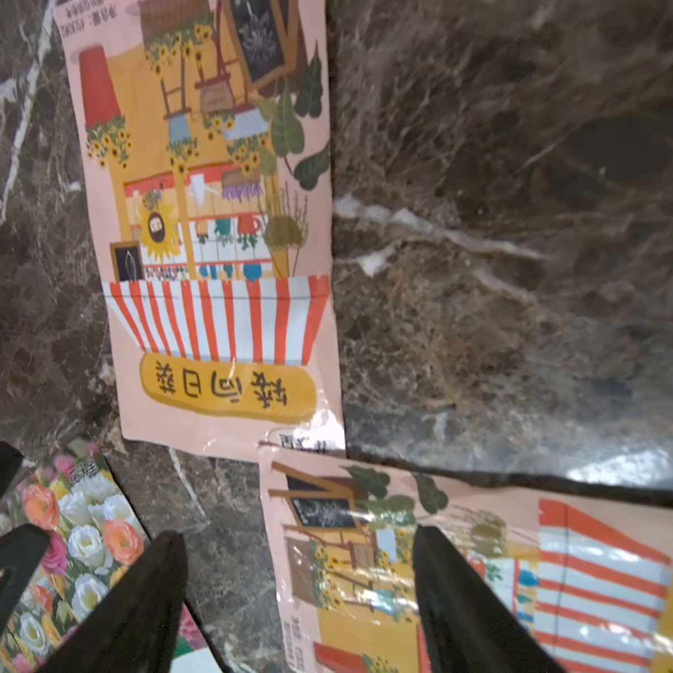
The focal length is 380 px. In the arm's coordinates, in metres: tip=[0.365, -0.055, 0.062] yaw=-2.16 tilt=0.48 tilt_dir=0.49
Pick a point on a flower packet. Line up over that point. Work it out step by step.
Flower packet: at (197, 80)
Going straight down, the gripper lands at: (359, 445)
Offset right in the image ≈ -0.062 m
Offset up in the image ≈ 0.121 m
Image right, in the arm's axes = (cos(yaw), sin(yaw)) = (cos(-2.16), sin(-2.16)) = (-0.556, -0.831)
Image up, in the arm's axes = (-sin(yaw), cos(yaw)) = (0.831, -0.556)
Move = offset right · image right + offset up · image up = -0.062 · (-0.556, -0.831) + 0.121 · (0.831, -0.556) = (0.135, -0.016) m
New position = tip + move = (0.365, -0.055) + (0.135, -0.016) = (0.500, -0.071) m
Length of the move = √(0.135² + (-0.016)²) = 0.136 m
Already lined up (within 0.02 m)? 0.136 ≥ 0.02, so no
